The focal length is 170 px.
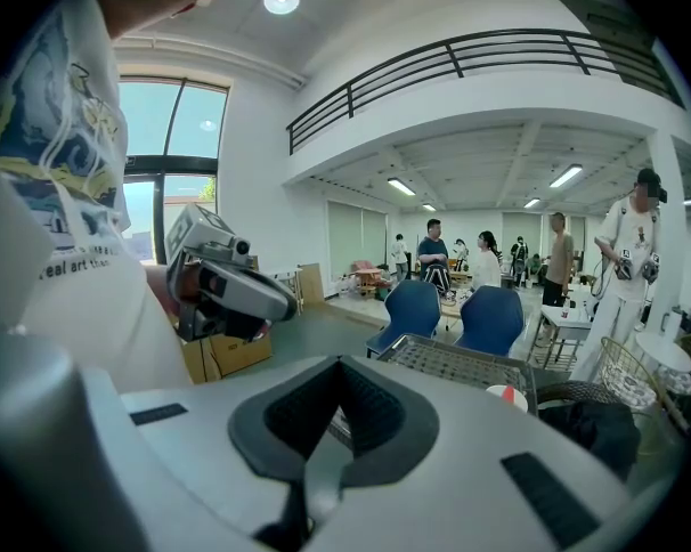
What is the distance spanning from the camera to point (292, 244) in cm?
351.2

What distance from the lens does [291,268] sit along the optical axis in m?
3.31

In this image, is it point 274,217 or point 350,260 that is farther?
point 350,260

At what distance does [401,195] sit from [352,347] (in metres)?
4.88

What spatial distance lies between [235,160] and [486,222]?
281.61 inches

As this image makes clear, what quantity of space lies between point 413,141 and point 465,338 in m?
2.70

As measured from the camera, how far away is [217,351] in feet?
4.23

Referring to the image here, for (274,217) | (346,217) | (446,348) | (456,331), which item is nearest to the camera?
(446,348)

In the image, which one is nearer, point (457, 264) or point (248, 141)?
point (248, 141)

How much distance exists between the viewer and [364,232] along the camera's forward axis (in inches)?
211.74

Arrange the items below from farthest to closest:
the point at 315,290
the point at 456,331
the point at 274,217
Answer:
1. the point at 315,290
2. the point at 274,217
3. the point at 456,331

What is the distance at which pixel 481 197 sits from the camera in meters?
4.28

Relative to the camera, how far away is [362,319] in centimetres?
289.9

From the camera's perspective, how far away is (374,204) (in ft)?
18.13

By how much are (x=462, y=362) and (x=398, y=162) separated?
3085 millimetres

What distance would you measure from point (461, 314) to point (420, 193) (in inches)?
181.61

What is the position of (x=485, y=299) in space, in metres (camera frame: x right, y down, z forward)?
(0.998, 0.167, 1.033)

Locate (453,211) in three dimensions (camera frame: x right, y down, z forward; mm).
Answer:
(3857, -2306, 5388)

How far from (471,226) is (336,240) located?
471.4cm

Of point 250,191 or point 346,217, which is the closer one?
point 250,191

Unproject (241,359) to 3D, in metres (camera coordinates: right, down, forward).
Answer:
(-1.047, 0.845, 1.476)

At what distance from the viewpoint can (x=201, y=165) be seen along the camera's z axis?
2213 millimetres

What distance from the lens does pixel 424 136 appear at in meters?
1.92
